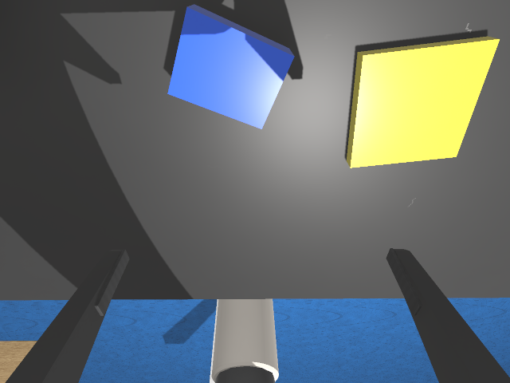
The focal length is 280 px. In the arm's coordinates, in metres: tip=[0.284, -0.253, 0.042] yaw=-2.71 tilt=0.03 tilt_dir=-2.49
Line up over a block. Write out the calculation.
Block: at (228, 67)
Where the gripper would land: (252, 133)
Gap right in the image ~ -0.012 m
Gap up in the image ~ 0.045 m
Image right, in the arm's axes = (cos(yaw), sin(yaw)) = (cos(-2.71), sin(-2.71)) = (-0.908, -0.418)
Image up, in the arm's axes = (-sin(yaw), cos(yaw)) = (0.418, -0.908)
Move = gap right * image right + gap up * image up = -0.012 * (-0.908, -0.418) + 0.045 * (0.418, -0.908) = (0.030, -0.036) m
Goal = tip + move = (0.284, -0.253) + (0.030, -0.036) = (0.314, -0.289) m
Distance to move = sqrt(0.030**2 + (-0.036)**2) = 0.047 m
Lined up before the move (within 0.02 m)? 0.047 >= 0.02, so no
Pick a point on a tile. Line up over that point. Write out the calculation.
Tile: at (416, 100)
Where the gripper would land: (252, 133)
Gap right in the image ~ 0.096 m
Gap up in the image ~ 0.024 m
Image right, in the arm's axes = (cos(yaw), sin(yaw)) = (cos(-2.71), sin(-2.71)) = (-0.908, -0.418)
Image up, in the arm's axes = (-sin(yaw), cos(yaw)) = (0.418, -0.908)
Move = gap right * image right + gap up * image up = 0.096 * (-0.908, -0.418) + 0.024 * (0.418, -0.908) = (-0.077, -0.062) m
Goal = tip + move = (0.284, -0.253) + (-0.077, -0.062) = (0.207, -0.315) m
Distance to move = sqrt((-0.077)**2 + (-0.062)**2) = 0.099 m
Lined up before the move (within 0.02 m)? 0.099 >= 0.02, so no
